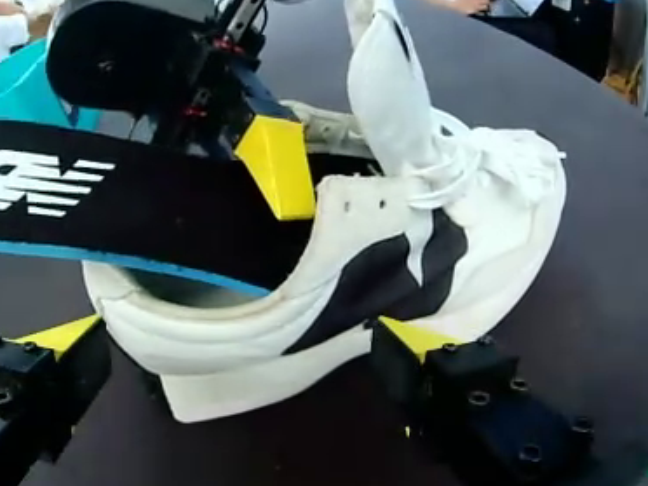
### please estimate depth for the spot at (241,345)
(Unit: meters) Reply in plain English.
The spot at (241,345) has a depth from the camera of 0.127 meters.

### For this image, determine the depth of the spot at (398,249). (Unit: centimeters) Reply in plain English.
The z-distance from the camera to the spot at (398,249) is 14.7 centimeters.

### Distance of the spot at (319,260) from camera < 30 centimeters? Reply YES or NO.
YES.

